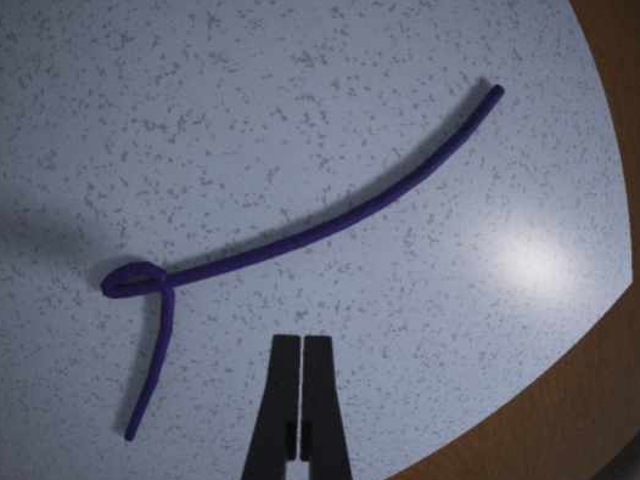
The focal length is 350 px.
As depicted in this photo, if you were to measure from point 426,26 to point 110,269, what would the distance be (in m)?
0.173

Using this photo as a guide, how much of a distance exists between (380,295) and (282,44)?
0.383 feet

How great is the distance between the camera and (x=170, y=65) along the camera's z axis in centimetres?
11.3

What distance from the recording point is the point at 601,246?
185 mm

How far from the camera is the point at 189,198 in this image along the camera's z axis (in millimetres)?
130

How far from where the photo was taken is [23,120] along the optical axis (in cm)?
10.4

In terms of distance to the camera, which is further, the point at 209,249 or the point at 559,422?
the point at 559,422

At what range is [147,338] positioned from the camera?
0.474 ft

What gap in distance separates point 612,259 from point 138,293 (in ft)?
0.978

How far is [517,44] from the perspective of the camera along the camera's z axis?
0.134 metres

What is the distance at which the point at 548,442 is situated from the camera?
5.556 ft

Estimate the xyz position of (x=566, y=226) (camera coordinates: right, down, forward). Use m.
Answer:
(0.147, -0.009, 0.172)

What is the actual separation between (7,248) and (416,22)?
212 mm

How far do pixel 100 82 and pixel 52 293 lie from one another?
0.326 feet

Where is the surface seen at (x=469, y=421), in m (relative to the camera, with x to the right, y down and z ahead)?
(0.107, 0.126, 0.207)

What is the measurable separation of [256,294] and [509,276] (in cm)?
13.5

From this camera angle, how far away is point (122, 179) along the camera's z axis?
0.122m

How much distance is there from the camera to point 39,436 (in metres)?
0.151

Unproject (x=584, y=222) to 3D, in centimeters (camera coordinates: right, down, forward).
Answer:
(16.7, -1.2, 17.5)
